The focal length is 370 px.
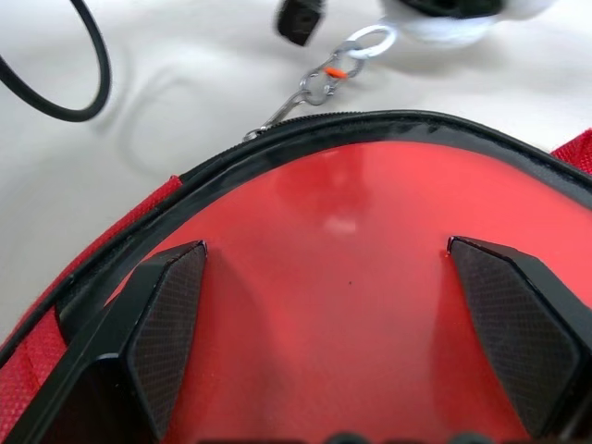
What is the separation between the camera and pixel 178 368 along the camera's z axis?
0.08m

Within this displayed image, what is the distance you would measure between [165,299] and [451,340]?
6.9cm

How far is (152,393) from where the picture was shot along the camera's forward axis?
0.07 metres

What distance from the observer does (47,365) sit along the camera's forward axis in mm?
82

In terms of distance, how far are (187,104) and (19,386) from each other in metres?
0.14

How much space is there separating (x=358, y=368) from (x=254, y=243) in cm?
4.3

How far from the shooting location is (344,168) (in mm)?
122

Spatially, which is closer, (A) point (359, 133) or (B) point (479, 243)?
(B) point (479, 243)

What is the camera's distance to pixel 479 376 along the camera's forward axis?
86mm

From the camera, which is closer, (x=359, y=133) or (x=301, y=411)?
(x=301, y=411)

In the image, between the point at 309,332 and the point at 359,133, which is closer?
the point at 309,332

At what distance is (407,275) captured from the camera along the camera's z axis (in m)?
0.10

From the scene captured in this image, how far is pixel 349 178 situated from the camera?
119mm

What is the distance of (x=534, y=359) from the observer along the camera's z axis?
0.07 m

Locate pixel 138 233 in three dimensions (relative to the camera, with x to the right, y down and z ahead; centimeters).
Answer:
(-4.4, 0.3, 10.5)

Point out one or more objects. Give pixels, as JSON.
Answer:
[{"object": "small metal chain", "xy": [319, 83]}]

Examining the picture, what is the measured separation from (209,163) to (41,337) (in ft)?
0.21

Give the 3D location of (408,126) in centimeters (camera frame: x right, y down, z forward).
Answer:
(4.4, -3.6, 13.7)
